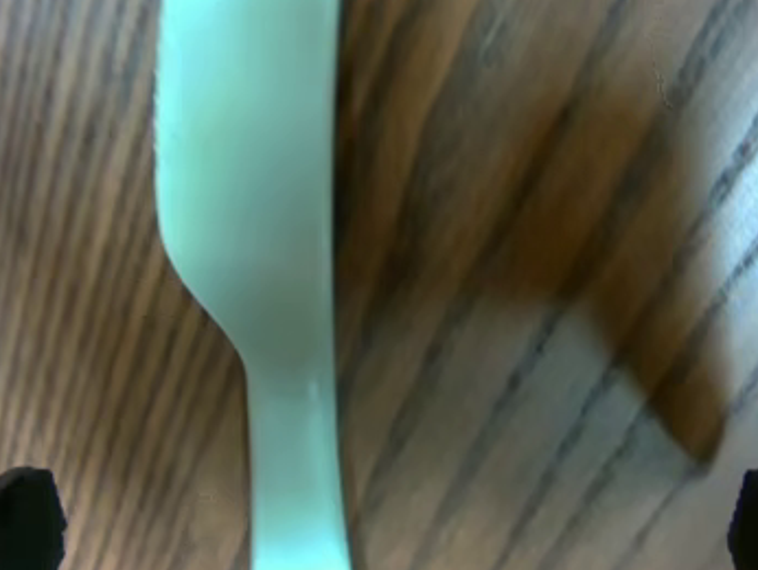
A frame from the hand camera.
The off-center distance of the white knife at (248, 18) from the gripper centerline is 0.016 m to the left.
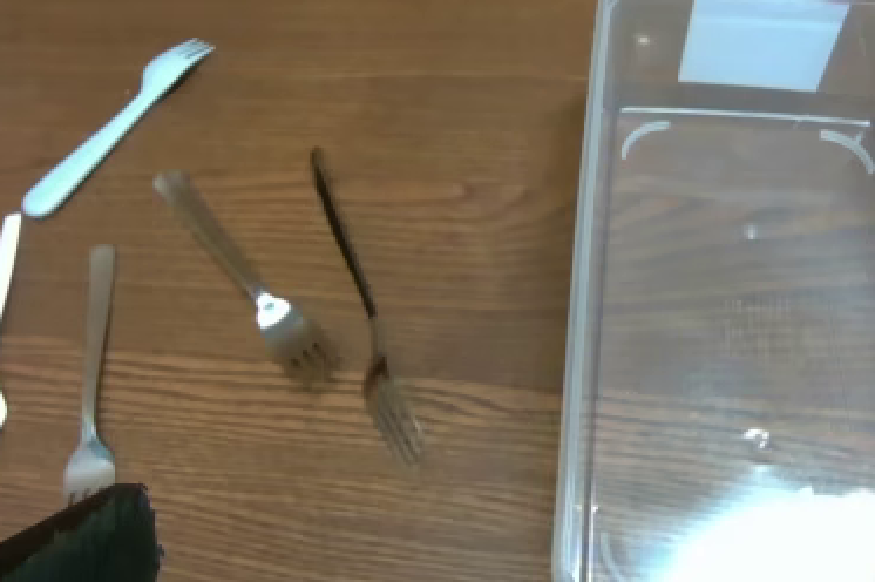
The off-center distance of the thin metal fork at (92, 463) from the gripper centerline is 0.209 m to the left.
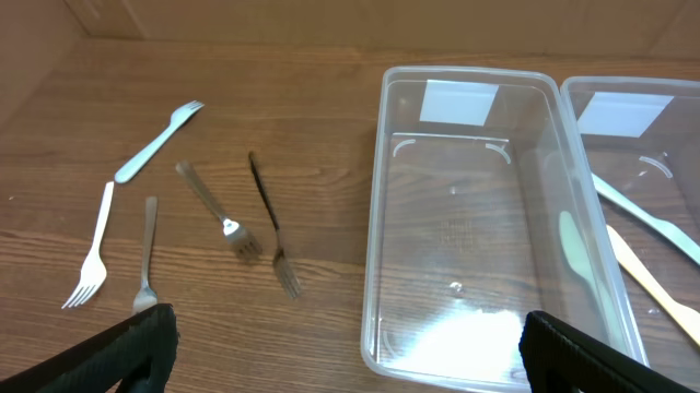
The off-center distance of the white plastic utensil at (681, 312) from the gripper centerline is 0.314 m to the right.
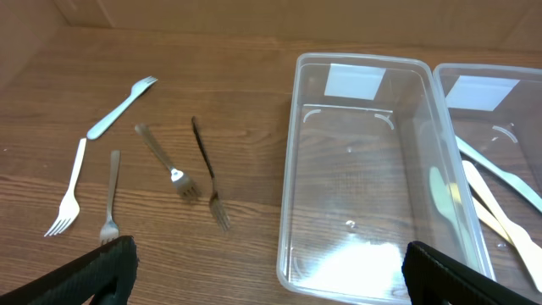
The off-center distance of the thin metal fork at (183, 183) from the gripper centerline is 0.127 m to the left.
